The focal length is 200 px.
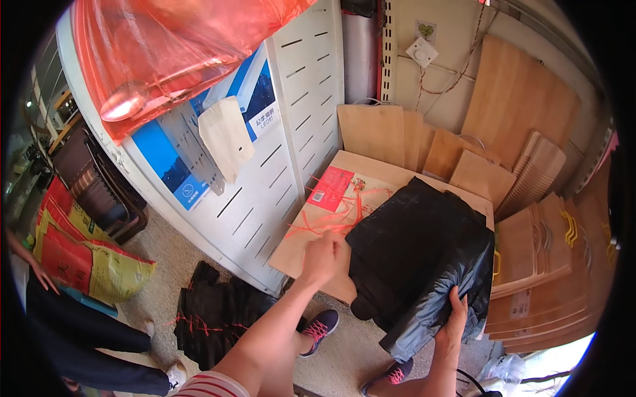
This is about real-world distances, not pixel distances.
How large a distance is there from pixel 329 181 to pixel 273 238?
0.271m

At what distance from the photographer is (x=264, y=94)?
0.383 metres

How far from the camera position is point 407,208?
55.3 cm

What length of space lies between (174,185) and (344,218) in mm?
456

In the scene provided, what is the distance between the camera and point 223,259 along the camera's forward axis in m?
0.417

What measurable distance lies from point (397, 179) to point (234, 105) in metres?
0.577

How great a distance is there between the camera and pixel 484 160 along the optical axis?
0.523m

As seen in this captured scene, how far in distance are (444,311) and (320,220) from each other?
41.9 centimetres

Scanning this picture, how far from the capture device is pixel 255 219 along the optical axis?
530 millimetres

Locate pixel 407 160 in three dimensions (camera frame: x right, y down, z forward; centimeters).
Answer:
(37.5, -14.8, 75.1)

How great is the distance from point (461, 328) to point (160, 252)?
4.915ft

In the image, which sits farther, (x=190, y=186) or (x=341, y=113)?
(x=341, y=113)

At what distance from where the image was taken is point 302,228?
0.580 metres

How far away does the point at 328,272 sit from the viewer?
397 mm

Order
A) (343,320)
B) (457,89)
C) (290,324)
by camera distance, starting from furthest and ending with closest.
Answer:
(343,320) > (457,89) > (290,324)

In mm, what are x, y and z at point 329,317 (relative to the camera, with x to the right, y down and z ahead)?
(64, 495, 730)

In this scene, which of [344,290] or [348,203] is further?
[348,203]

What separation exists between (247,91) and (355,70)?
508 mm

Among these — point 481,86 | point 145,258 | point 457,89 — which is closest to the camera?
point 481,86

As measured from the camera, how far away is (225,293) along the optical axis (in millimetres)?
633

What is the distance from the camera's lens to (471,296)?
372mm

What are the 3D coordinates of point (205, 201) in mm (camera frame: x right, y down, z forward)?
(-207, 8, 351)

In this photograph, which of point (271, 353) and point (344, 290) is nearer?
point (271, 353)
